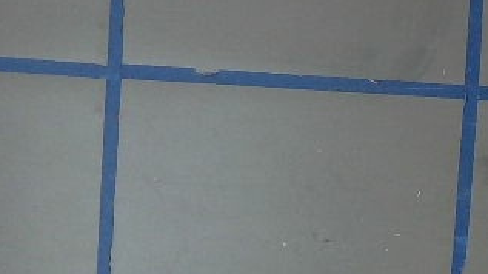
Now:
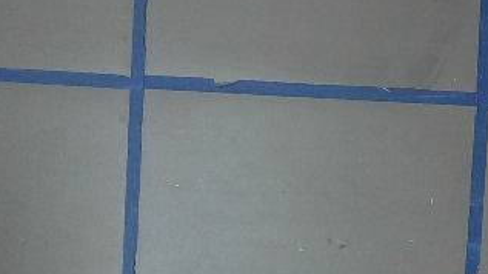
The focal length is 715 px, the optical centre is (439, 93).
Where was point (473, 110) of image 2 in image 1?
[461, 102]
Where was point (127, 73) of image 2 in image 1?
[103, 61]
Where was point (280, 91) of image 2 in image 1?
[264, 82]
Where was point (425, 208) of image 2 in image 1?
[412, 202]
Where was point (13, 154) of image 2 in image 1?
out of view
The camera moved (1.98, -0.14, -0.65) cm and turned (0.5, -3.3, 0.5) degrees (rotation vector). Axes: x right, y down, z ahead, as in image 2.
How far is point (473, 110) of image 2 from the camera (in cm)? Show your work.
Same point in image 1: (461, 102)
Lens distortion: small
With the camera's turn undone = (461, 102) rotated by (-0.5, 3.3, -0.5) degrees = (502, 108)
Parallax in x = 502 − 473 = 29 px
Pixels from centre = 502 − 439 = 63 px
Depth = (focal length × move right − pixels from centre × move ahead) / parallax = (715 × 1.98 − 63 × (-0.65)) / 29 = (1415.7 − (-40.95)) / 29 = 1456.65 / 29 = 50.2 cm
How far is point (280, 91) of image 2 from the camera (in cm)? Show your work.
Same point in image 1: (264, 82)
Lens distortion: small
With the camera's turn undone = (264, 82) rotated by (-0.5, 3.3, -0.5) degrees = (307, 90)
Parallax in x = 307 − 280 = 27 px
Pixels from centre = 307 − 439 = -132 px
Depth = (focal length × move right − pixels from centre × move ahead) / parallax = (715 × 1.98 − (-132) × (-0.65)) / 27 = (1415.7 − 85.8) / 27 = 1329.9 / 27 = 49.3 cm
